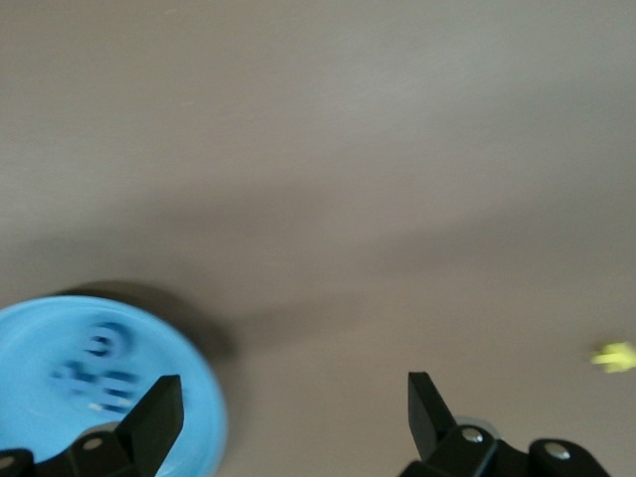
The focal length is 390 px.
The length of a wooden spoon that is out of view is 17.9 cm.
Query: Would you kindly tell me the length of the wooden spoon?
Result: 17.9 cm
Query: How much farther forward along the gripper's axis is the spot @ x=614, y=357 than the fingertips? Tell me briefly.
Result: 0.154 metres forward.
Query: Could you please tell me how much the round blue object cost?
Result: The photo can't show that.
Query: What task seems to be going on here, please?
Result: It can't be told for certain, but it may be a tabletop task of picking up or placing small objects.
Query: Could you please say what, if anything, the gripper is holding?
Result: The gripper doesn't appear to be holding anything, as its black fingers are apart with nothing visible between them.
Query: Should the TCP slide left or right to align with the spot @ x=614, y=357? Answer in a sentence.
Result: For the spot @ x=614, y=357, it's right.
